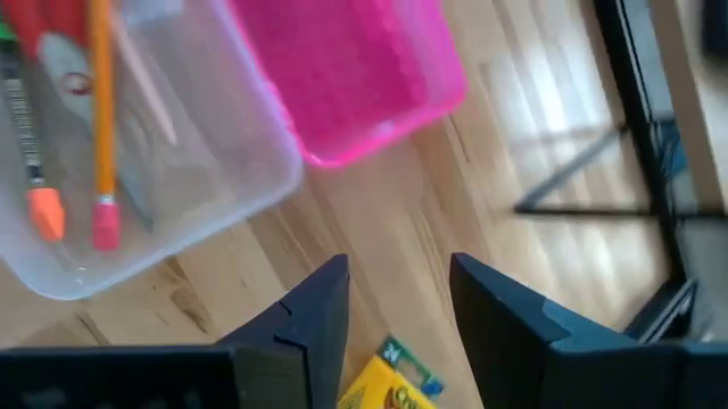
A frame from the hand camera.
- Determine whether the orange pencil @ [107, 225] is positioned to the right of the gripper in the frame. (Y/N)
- N.
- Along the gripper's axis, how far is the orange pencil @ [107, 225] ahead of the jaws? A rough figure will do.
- About 0.08 m.
